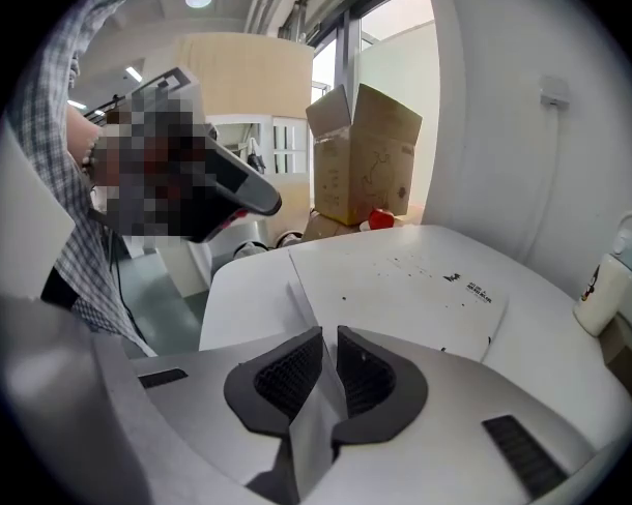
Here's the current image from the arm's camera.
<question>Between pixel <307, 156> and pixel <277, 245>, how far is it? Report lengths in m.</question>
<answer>0.747 metres</answer>
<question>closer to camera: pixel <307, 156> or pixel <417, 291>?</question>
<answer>pixel <417, 291></answer>
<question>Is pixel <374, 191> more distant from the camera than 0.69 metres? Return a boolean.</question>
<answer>false</answer>
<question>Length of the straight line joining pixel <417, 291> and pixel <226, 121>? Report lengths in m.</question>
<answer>1.398 metres</answer>
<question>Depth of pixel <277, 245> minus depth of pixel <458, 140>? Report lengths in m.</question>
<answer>0.886 metres</answer>
